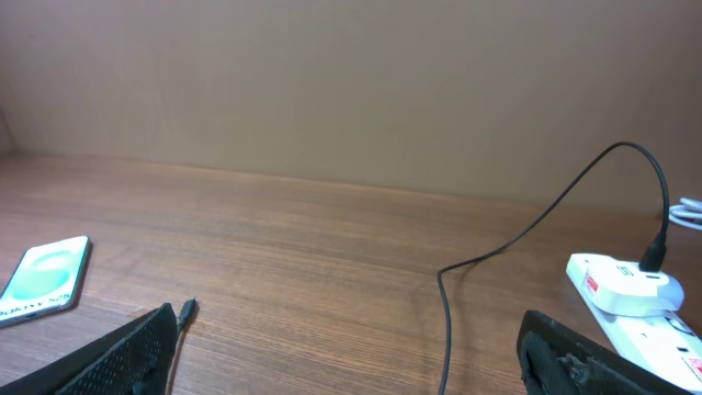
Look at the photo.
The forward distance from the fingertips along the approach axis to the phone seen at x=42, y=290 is 228 mm.
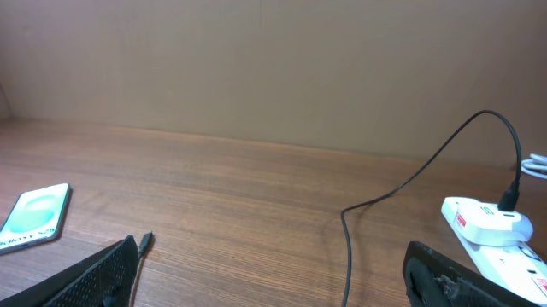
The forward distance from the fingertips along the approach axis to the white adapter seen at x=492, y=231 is 172 mm.
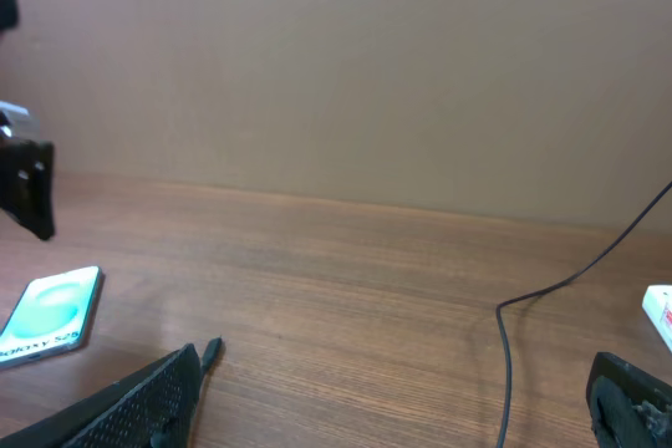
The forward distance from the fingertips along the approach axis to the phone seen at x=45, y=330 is 224 mm.
